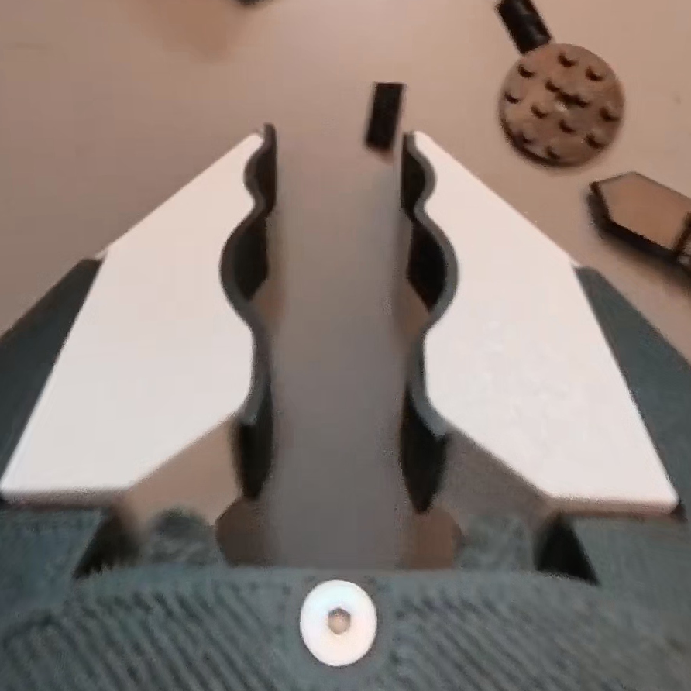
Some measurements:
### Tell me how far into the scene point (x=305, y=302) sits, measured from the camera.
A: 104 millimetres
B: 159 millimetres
B

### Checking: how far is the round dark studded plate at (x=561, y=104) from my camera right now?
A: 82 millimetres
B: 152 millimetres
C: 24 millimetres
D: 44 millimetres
B

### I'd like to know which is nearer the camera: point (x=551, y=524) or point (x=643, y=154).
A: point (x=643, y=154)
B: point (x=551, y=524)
B

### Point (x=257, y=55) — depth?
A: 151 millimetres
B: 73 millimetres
A

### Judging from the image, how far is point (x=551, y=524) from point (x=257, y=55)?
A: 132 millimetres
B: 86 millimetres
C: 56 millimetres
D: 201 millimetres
A

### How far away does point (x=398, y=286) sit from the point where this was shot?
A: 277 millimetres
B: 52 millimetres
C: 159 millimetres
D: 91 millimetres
C

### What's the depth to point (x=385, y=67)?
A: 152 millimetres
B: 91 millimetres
A

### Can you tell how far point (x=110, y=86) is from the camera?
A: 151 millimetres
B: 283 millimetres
A

